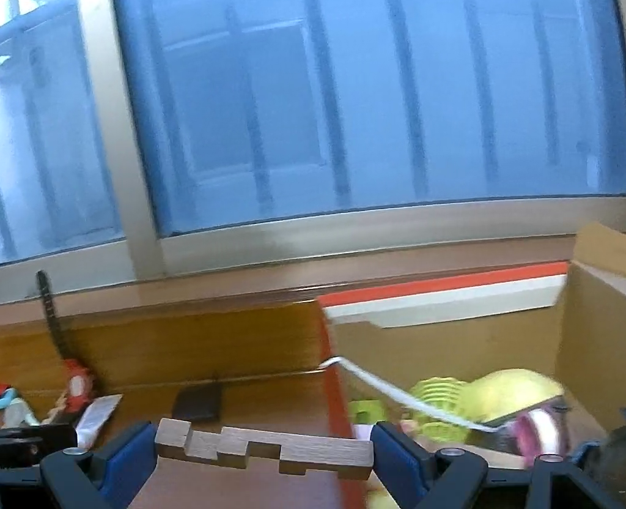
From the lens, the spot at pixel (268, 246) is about 21.3 inches away.
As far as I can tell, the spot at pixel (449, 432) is 11.2 inches from the camera.
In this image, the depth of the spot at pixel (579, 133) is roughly 20.4 inches.
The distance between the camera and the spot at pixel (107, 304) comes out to 19.1 inches.
